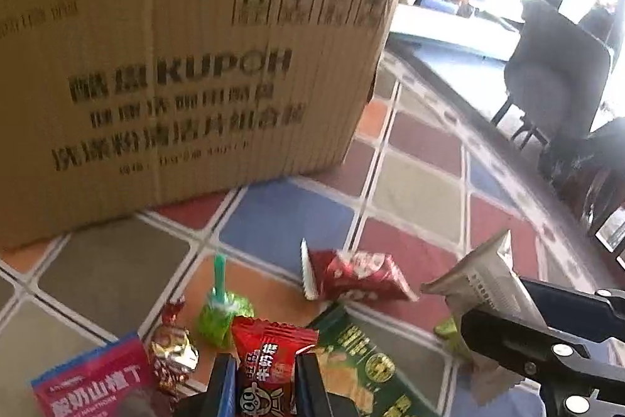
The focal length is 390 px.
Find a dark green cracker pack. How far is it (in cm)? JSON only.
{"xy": [369, 379], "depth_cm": 16.7}
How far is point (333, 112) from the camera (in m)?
0.207
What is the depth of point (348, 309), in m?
0.199
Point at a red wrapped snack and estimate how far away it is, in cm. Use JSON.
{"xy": [357, 272], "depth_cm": 18.9}
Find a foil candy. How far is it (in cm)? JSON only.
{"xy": [172, 352], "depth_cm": 15.6}
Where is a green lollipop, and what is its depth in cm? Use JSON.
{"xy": [222, 311], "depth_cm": 16.0}
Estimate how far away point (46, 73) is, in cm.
12.0
